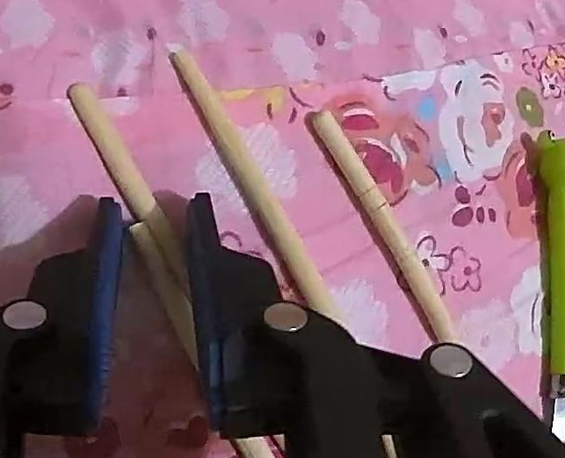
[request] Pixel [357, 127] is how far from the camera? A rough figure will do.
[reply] 15 cm.
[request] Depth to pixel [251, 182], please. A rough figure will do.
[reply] 14 cm.
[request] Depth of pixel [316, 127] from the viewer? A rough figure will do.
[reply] 15 cm or so.
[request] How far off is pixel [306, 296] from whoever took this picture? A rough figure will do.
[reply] That's 14 cm.
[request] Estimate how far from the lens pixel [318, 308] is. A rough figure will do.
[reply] Pixel [318, 308] sits about 14 cm away.
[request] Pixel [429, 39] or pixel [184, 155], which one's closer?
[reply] That's pixel [184, 155].
